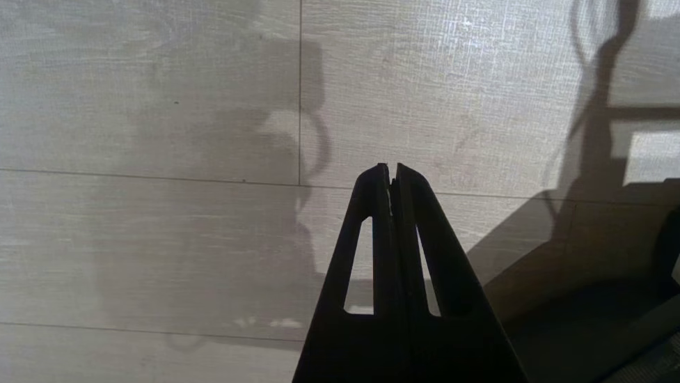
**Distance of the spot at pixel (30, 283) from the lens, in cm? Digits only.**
52.0

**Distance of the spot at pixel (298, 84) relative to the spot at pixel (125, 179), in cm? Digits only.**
20.5

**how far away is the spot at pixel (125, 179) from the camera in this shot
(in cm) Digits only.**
46.5

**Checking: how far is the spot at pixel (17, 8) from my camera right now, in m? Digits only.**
0.408

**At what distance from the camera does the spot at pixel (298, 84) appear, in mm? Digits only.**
421

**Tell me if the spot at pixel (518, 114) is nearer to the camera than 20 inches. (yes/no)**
Yes

